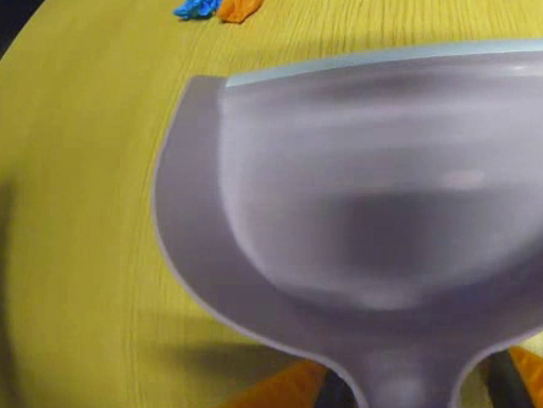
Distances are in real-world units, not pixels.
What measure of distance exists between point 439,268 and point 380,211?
3.4cm

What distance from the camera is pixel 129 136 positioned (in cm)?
23.4

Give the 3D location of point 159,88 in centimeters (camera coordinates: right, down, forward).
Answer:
(-7.8, -8.0, 23.8)

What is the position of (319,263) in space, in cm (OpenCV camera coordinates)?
(1.8, 2.6, 15.3)

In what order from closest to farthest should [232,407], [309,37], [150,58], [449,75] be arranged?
[232,407] < [449,75] < [309,37] < [150,58]

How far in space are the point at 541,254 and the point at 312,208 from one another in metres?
0.093

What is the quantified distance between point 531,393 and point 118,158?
0.242 metres

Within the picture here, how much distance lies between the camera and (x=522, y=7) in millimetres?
156

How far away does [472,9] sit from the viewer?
6.63 inches

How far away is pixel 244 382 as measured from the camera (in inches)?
6.14

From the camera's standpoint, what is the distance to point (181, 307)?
0.591 feet

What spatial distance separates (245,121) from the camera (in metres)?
0.185

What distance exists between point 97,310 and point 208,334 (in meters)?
0.080

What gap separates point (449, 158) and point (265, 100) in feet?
0.294

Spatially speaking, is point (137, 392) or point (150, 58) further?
point (150, 58)

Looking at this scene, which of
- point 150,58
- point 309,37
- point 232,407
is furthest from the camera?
point 150,58

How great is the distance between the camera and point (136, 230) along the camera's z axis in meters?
0.206

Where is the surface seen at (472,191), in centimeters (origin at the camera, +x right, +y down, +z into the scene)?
(7.6, -0.5, 13.4)

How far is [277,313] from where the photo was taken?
139mm

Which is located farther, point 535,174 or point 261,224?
point 261,224

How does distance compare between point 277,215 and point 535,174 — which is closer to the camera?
point 535,174

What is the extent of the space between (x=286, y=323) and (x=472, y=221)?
8.1 centimetres

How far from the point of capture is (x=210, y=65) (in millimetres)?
227
